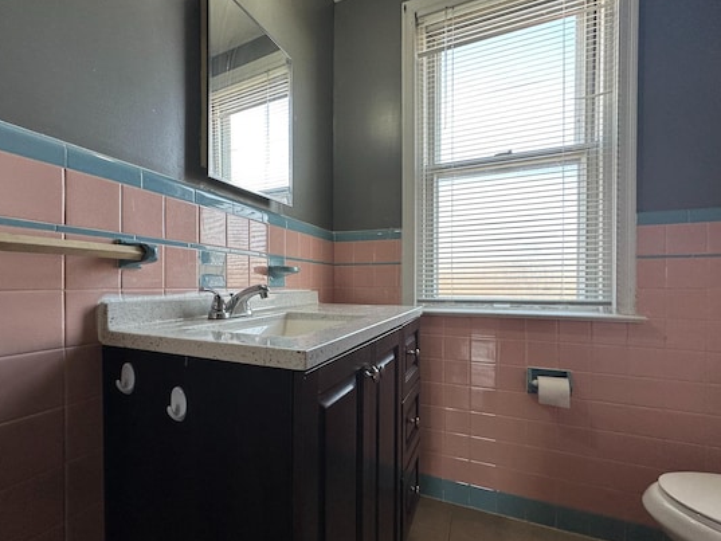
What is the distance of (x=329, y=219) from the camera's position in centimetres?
197

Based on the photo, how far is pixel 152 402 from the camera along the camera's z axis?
709 mm

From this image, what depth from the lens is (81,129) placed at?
76 centimetres

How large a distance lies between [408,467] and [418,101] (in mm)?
1694

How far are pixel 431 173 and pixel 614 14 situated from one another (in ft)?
2.99

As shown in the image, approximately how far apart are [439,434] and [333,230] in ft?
3.96

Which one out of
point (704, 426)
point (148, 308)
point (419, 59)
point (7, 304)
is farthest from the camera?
point (419, 59)

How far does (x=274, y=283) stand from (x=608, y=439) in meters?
1.53

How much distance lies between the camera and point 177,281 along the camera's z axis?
38.7 inches

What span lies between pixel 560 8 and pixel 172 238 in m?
1.87

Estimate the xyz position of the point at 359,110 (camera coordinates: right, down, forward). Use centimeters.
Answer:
(-2, -88, 196)

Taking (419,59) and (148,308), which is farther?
(419,59)

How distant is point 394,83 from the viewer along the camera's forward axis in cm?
188

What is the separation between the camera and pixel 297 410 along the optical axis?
583 millimetres

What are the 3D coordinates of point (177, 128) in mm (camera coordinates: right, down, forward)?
(-559, -428, 1023)

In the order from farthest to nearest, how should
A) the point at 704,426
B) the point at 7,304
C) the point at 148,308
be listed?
1. the point at 704,426
2. the point at 148,308
3. the point at 7,304

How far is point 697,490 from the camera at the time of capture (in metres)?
1.11

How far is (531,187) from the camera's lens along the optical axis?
5.44 ft

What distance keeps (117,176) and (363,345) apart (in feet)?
2.45

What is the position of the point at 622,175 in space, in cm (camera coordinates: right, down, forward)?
(104, -38, 150)

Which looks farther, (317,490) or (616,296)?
(616,296)

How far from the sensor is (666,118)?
1.46 m

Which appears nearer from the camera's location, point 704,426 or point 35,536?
point 35,536
